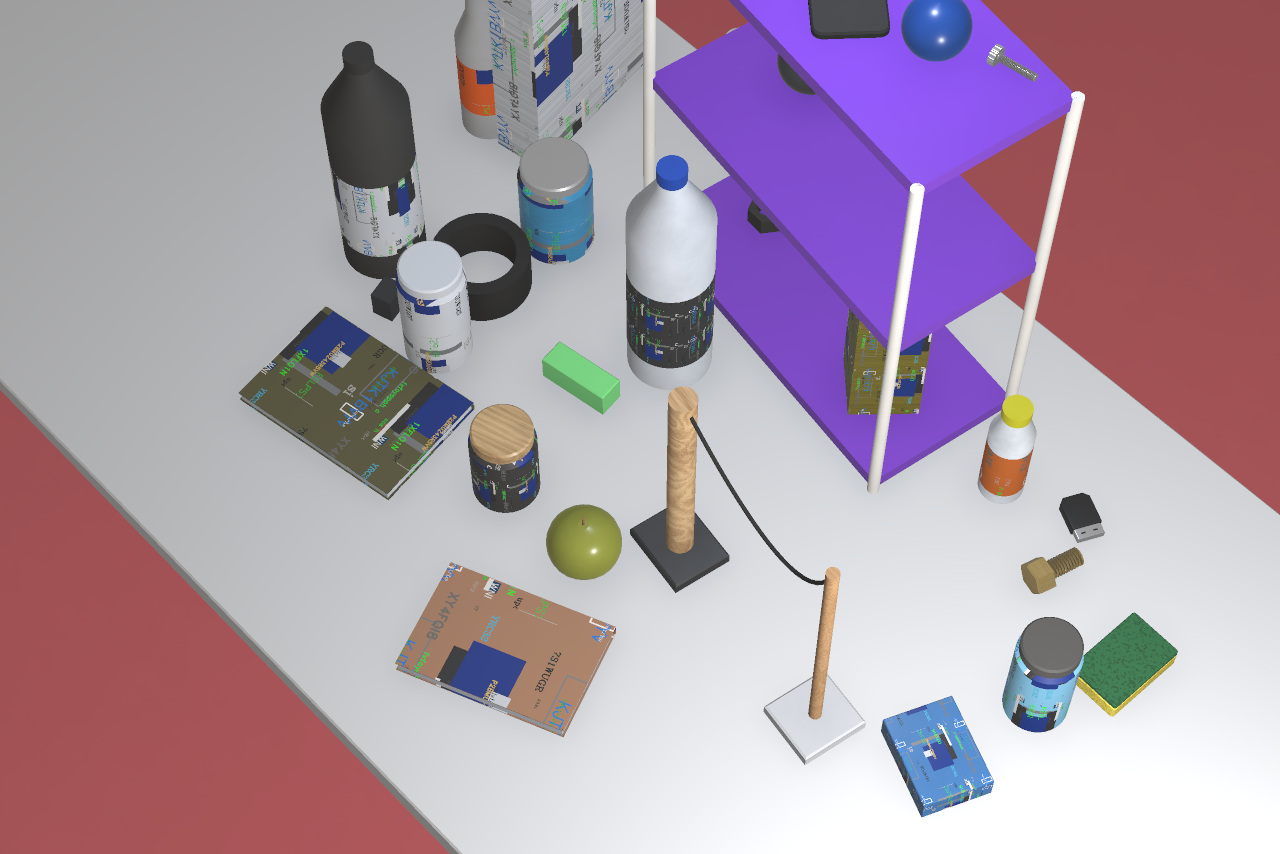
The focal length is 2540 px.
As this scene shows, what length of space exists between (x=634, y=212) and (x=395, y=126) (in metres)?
0.261

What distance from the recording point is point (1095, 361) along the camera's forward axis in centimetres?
351.5

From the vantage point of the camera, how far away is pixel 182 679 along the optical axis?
3.255m

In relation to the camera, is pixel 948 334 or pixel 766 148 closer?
pixel 766 148

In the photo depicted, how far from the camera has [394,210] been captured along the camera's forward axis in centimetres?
258.6

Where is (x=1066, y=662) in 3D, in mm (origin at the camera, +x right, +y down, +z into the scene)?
(385, 213, 2295)

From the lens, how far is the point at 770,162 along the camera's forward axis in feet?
8.012

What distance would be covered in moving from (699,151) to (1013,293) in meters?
0.936

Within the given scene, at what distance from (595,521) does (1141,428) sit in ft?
1.885

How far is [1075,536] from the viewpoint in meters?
2.502

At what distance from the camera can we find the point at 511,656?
242.5 centimetres

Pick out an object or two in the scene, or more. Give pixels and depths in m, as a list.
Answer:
- plug (1081,517): 2.508 m
- block (581,377): 2.574 m

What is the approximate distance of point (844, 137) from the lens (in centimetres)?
245.8

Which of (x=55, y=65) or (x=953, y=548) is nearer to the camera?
(x=953, y=548)

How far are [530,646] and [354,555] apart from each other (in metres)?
0.207

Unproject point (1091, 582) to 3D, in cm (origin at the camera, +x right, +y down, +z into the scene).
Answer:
(44.1, 15.2, 248.3)

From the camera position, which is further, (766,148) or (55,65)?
(55,65)

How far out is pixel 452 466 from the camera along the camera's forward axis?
8.382ft
